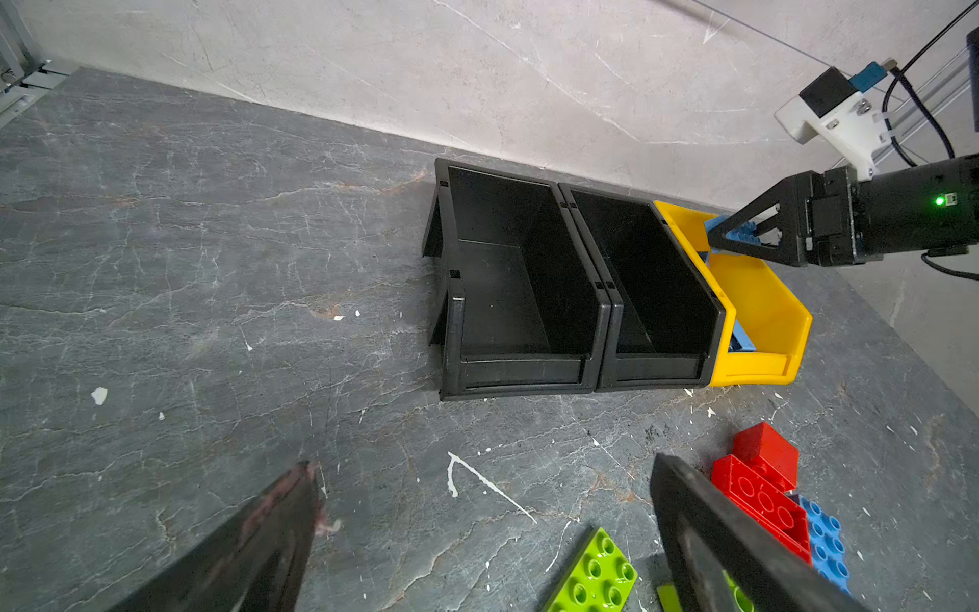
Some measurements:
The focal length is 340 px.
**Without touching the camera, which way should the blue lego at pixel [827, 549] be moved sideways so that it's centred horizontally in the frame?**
left

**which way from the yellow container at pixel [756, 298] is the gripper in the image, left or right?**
left

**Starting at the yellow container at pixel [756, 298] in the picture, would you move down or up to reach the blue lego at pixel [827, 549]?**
down

